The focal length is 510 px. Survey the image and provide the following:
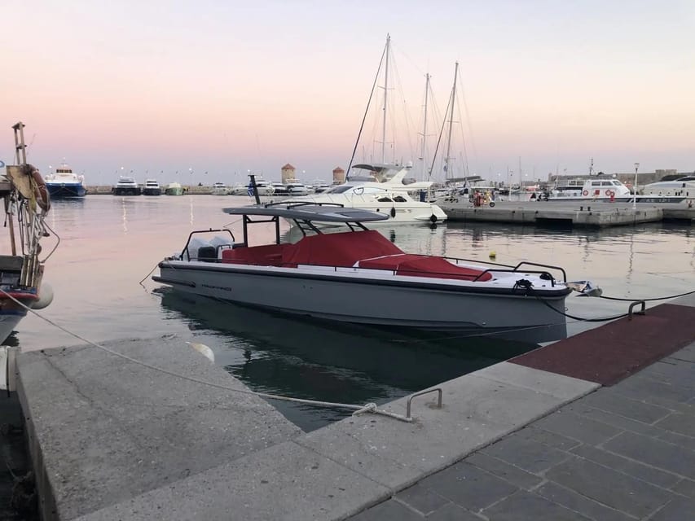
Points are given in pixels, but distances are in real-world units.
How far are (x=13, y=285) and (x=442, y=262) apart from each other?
6825 mm

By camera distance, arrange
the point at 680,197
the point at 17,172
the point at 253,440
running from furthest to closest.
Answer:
the point at 680,197 > the point at 17,172 > the point at 253,440

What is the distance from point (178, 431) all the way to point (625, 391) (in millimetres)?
3742

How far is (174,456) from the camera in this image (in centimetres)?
363

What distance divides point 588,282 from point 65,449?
311 inches

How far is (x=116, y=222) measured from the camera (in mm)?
38094

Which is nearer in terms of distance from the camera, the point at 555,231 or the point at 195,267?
the point at 195,267

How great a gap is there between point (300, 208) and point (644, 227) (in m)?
30.1

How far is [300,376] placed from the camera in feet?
26.1

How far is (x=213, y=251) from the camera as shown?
12.5 m

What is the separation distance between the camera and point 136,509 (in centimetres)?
273

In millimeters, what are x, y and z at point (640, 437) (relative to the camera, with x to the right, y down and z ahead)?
(2048, 1238, 3568)

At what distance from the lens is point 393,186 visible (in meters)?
36.2

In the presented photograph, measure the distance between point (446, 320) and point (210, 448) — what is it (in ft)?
18.8

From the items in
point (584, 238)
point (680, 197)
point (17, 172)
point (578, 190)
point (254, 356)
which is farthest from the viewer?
point (578, 190)

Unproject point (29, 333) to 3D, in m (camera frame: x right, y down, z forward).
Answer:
(-6.27, 1.44, 10.09)

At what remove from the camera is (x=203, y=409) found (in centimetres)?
439

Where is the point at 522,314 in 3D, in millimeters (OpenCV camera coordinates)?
(2828, 875, 8250)

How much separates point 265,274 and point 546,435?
7.61m

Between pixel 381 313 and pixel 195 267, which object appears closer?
pixel 381 313

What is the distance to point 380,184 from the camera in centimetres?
3525

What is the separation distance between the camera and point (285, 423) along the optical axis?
409cm
